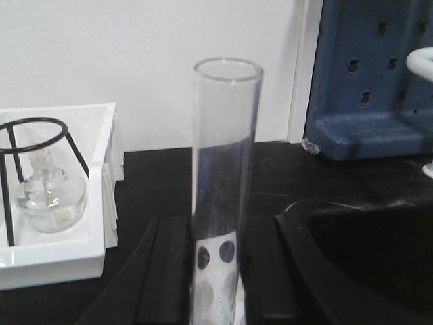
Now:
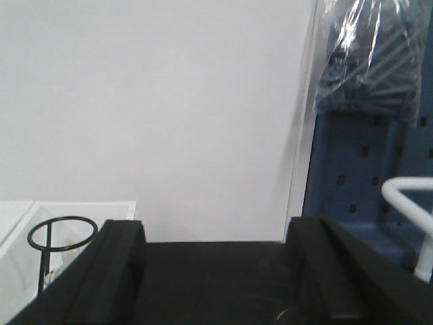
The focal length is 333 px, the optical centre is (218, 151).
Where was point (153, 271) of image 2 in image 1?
[145, 178]
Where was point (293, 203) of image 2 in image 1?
[298, 97]
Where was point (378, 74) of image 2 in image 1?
out of view
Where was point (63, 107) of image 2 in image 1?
out of view
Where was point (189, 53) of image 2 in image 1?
out of view
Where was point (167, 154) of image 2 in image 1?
[147, 46]
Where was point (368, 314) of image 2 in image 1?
on the gripper
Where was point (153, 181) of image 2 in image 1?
[134, 81]
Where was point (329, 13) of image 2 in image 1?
out of view
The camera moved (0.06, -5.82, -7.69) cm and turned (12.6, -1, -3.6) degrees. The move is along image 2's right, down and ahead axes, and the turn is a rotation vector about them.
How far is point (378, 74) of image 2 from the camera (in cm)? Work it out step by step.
Same point in image 1: out of view, so can't triangulate
Depth by eye ≈ 51.9 cm
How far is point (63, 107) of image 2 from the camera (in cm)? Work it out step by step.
Same point in image 1: out of view, so can't triangulate
Depth by eye ≈ 57.0 cm
